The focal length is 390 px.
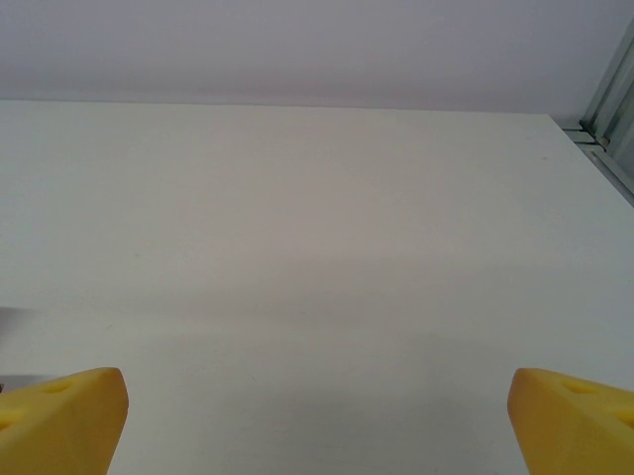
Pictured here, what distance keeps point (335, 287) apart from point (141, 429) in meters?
0.123

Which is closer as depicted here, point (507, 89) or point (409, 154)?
point (409, 154)

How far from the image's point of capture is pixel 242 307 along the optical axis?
8.80 inches

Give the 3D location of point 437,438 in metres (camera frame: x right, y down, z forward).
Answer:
(0.052, 0.088, 0.168)

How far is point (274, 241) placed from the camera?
0.265m

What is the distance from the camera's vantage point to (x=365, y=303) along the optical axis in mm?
225

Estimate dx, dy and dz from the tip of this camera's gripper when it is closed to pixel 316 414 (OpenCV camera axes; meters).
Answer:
(-0.002, 0.046, 0.083)

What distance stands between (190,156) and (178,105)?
0.126 m

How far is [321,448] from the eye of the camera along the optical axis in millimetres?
165

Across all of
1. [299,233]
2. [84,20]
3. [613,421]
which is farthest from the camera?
[84,20]

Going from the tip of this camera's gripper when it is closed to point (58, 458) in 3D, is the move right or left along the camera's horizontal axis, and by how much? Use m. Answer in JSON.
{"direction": "left", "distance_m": 0.049}

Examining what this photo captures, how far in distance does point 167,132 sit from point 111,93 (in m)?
0.149

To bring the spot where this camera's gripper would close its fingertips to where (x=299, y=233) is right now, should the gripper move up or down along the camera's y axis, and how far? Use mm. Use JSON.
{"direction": "up", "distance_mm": 38}

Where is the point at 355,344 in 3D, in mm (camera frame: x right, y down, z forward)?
(19, 57, 204)

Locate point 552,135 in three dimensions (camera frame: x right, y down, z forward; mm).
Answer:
(231, -101, 380)

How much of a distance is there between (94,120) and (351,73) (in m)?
0.289

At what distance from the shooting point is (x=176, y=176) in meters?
0.328

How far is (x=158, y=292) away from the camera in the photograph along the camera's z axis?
232 mm

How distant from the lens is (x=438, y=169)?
0.333 meters

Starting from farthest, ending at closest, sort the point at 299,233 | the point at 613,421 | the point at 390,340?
the point at 299,233
the point at 390,340
the point at 613,421

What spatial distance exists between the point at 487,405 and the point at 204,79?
0.443 m

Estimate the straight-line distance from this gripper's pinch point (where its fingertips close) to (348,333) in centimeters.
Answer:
11.8

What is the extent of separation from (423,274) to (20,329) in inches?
9.26

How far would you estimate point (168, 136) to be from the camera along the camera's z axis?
15.13 inches

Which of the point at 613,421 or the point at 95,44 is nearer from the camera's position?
the point at 613,421

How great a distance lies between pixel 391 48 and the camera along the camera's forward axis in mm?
428
